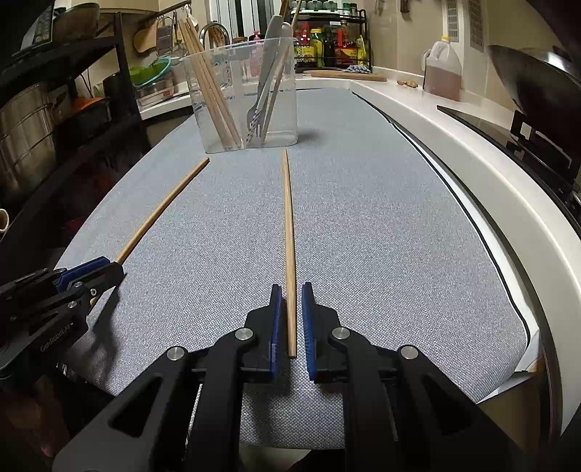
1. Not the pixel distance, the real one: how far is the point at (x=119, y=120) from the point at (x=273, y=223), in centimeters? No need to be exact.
88
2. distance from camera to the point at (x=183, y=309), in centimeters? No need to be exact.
13
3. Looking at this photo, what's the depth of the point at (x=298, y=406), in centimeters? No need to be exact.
8
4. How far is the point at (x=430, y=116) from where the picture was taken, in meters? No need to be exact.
0.24
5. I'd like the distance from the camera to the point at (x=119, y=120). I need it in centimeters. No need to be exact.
58
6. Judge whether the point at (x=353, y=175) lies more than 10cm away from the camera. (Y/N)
Y.
